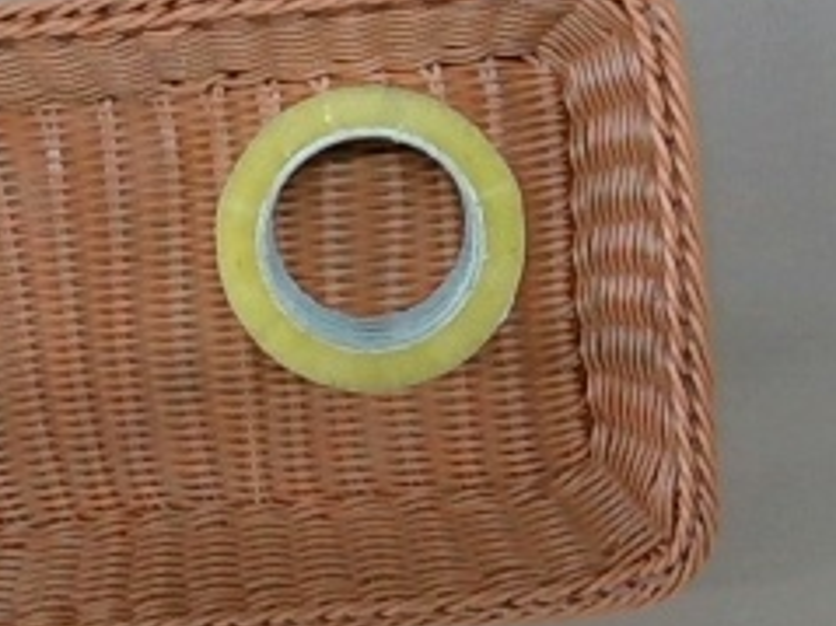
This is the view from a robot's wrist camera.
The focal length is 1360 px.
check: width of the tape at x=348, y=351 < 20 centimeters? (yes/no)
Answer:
Yes.
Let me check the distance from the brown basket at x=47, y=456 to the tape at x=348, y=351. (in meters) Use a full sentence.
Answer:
The 3D distance between the brown basket at x=47, y=456 and the tape at x=348, y=351 comes to 0.145 meters.
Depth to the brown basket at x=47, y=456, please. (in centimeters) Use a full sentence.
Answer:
The brown basket at x=47, y=456 sits 55.7 centimeters from the camera.
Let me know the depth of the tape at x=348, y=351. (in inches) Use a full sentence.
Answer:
The z-distance from the camera to the tape at x=348, y=351 is 19.4 inches.
